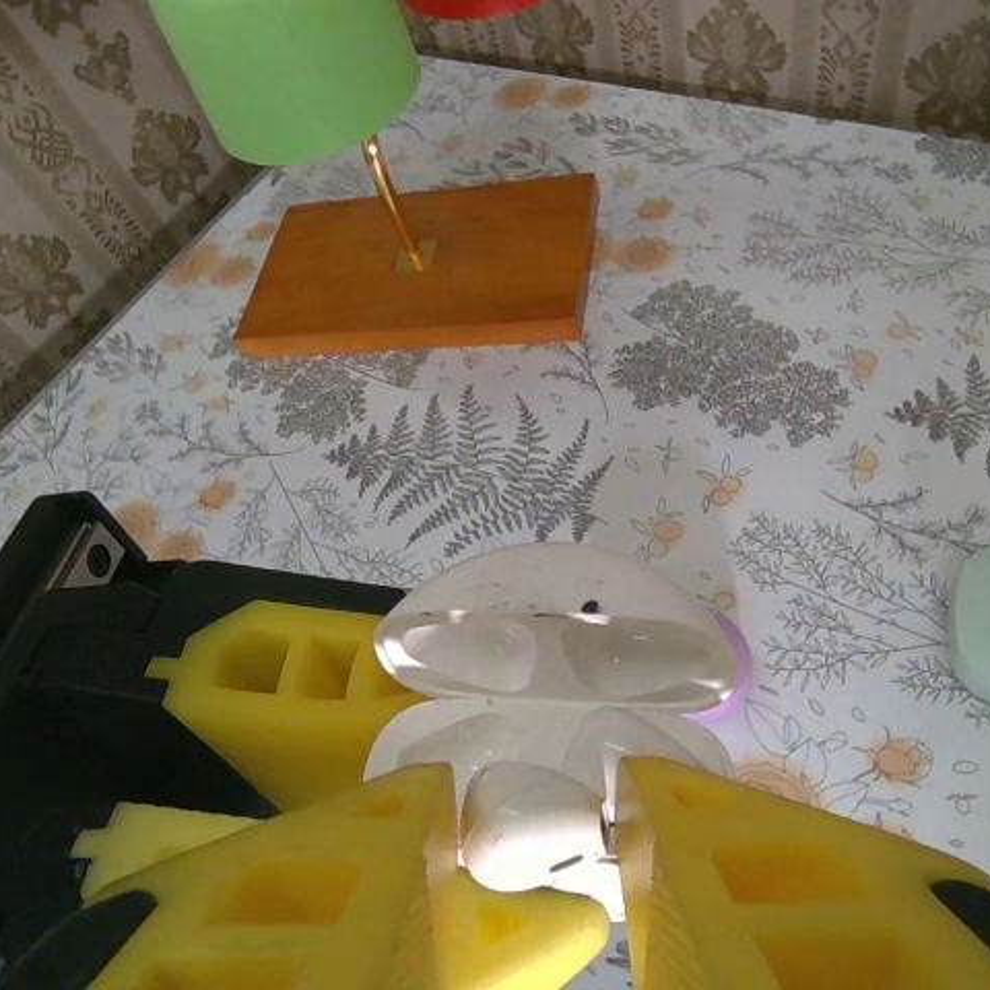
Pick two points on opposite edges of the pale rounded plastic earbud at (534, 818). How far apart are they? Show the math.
Physical size ≈ 1.5 cm
Opposite edges: (534, 766), (534, 887)
Size in the image = 887 - 766 = 121 px
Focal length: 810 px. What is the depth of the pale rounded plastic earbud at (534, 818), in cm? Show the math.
Distance = focal length * physical size / size in the image = 810 * 1.5 / 121 = 10.0 cm
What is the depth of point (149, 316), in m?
0.548
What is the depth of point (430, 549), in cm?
39.7
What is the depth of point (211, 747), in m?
0.118
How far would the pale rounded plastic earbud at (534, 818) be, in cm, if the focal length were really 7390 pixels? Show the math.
Distance = focal length * physical size / size in the image = 7390 * 1.5 / 121 = 91.6 cm
